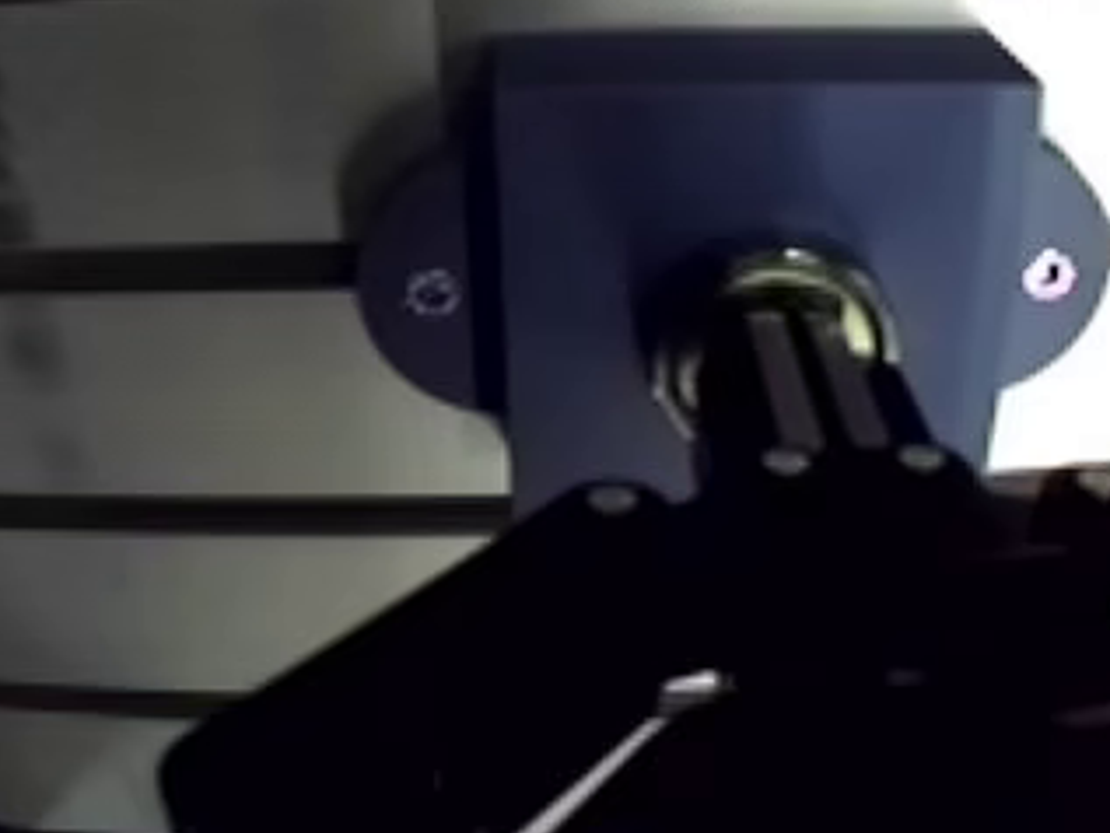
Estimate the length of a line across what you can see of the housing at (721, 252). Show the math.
Actual span ≈ 11.7 cm
Edges: (355, 290), (1104, 214)
Apparent span = sqrt((1104 - 355)^2 + (290 - 214)^2) = 753 px
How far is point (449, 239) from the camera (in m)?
0.20
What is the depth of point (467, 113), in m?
0.20
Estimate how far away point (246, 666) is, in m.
0.25
